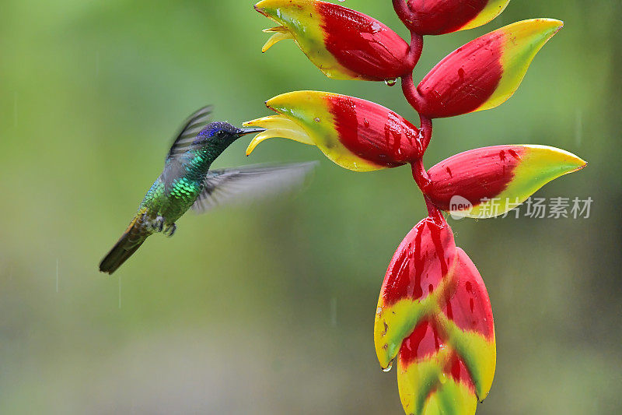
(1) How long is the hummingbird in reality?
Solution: 10.0 cm.
